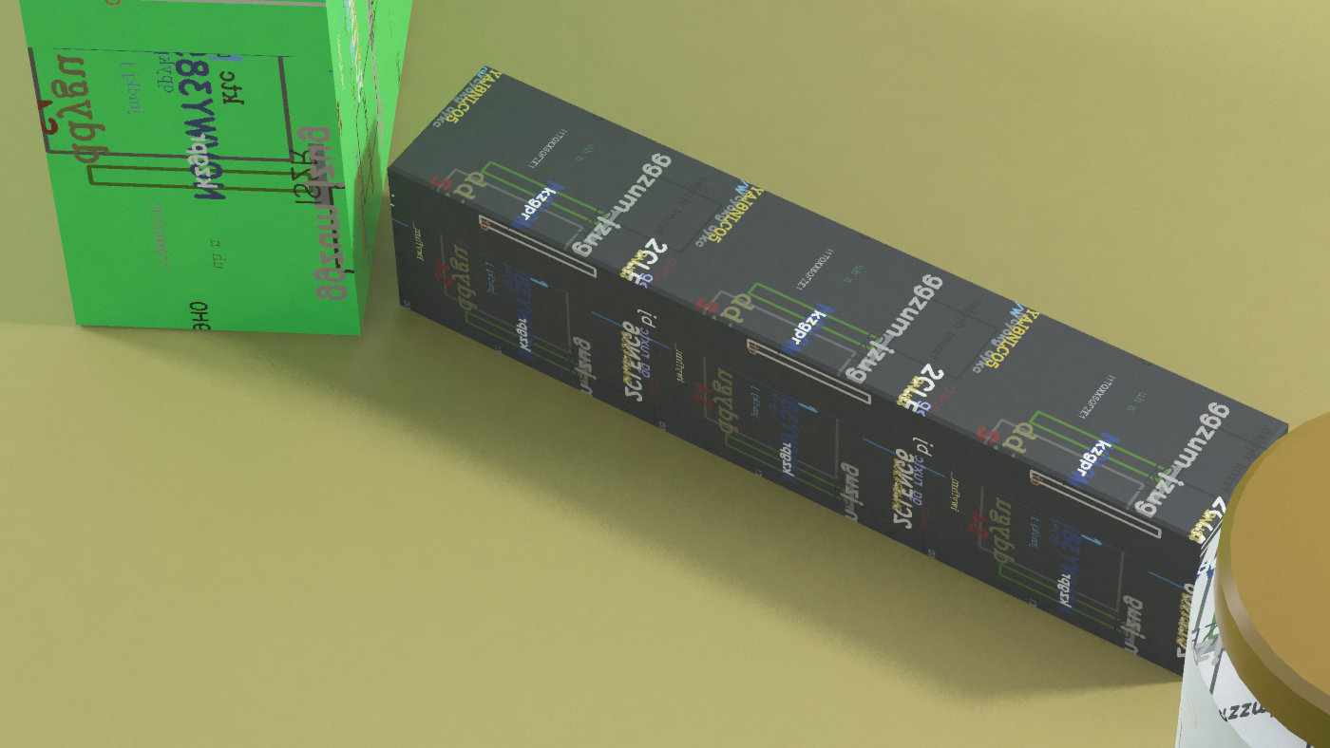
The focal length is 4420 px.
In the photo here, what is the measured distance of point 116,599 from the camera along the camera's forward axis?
3.019 ft

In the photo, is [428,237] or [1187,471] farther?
[428,237]

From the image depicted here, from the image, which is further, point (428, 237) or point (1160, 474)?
point (428, 237)

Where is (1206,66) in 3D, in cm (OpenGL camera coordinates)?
(12.5, 7.1, -101.9)

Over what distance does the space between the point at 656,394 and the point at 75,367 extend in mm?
129

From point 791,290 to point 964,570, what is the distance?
6.9 centimetres

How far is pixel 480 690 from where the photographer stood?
90.3cm

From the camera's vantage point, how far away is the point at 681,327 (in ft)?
3.013

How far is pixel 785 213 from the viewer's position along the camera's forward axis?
929 millimetres

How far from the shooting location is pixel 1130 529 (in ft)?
2.879

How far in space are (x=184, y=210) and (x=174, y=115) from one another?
0.029 meters

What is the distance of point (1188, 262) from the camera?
97.8cm

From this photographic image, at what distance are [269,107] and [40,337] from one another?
90 mm

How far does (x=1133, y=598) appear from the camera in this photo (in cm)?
89.2

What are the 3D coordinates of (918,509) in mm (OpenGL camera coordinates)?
(52, -28, -914)

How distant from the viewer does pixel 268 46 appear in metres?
0.903

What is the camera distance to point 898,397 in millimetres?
894

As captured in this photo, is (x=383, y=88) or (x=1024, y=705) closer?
(x=1024, y=705)

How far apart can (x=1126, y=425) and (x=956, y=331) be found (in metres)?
0.042

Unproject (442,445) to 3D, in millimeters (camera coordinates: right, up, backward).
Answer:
(-48, -15, -947)
